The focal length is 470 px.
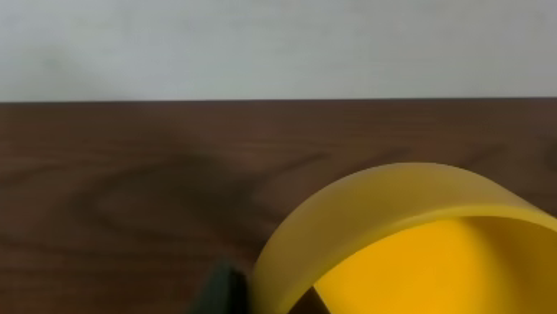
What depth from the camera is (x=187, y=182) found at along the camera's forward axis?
36.3cm

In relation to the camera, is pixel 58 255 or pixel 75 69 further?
pixel 75 69

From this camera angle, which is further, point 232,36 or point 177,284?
point 232,36

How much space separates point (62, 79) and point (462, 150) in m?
0.372

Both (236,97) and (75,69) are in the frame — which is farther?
(236,97)

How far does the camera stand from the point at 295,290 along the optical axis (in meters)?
0.076

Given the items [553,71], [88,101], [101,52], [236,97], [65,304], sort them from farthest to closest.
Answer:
[553,71]
[236,97]
[88,101]
[101,52]
[65,304]

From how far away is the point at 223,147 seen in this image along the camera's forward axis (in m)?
0.391

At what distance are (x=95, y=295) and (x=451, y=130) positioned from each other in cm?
36.2

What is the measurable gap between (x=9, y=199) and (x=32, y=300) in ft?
0.249

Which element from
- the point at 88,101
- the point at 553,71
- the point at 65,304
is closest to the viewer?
the point at 65,304

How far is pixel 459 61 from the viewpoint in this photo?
0.464 m

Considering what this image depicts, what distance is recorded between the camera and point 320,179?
15.62 inches

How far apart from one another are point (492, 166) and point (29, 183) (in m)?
0.409

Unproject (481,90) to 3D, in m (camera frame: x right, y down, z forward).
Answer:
(0.219, -0.073, 0.511)

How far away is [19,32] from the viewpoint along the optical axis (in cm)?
32.2

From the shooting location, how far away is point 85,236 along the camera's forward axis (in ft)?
1.031

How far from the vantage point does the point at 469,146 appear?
1.554 ft

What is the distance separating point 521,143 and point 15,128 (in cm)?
48.0

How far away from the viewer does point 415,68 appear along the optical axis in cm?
45.6

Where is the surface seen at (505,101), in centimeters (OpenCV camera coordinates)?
(25.7, -6.4, 53.7)

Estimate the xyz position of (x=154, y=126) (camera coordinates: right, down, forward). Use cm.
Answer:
(-10.4, -2.6, 38.7)

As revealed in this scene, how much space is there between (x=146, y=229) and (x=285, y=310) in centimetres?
27.5
